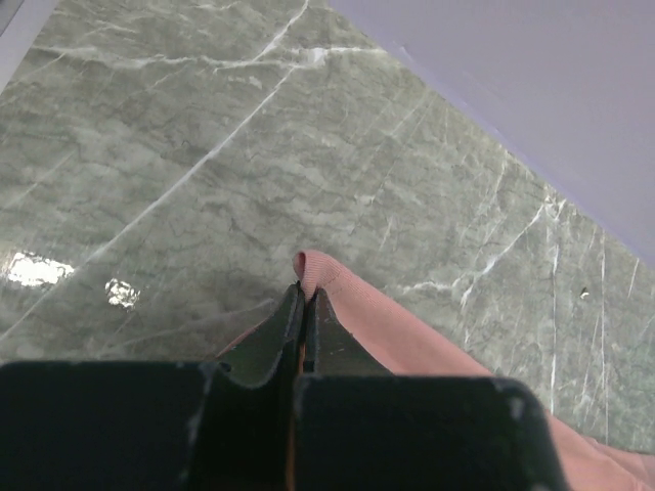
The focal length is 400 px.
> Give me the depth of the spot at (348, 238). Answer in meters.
Along the camera's viewing axis, the spot at (348, 238) is 0.272 meters out.
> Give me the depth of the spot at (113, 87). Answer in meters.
Along the camera's viewing axis, the spot at (113, 87) is 0.204 meters out.
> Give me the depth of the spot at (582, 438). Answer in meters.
Along the camera's viewing axis, the spot at (582, 438) is 0.388 meters out.
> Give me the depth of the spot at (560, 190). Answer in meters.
Along the camera's viewing axis, the spot at (560, 190) is 0.422 meters out.
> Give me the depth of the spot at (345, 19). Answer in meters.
Along the camera's viewing axis, the spot at (345, 19) is 0.291 meters out.
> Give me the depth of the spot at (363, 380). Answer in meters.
Along the camera's viewing axis, the spot at (363, 380) is 0.033 meters out.
